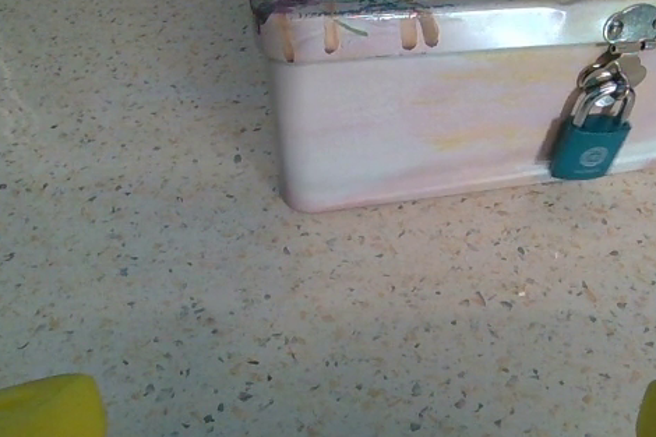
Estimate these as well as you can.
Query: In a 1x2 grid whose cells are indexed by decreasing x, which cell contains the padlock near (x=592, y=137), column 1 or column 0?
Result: column 0
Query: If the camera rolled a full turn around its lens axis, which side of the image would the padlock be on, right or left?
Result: right
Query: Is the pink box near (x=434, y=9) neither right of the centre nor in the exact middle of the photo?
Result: no
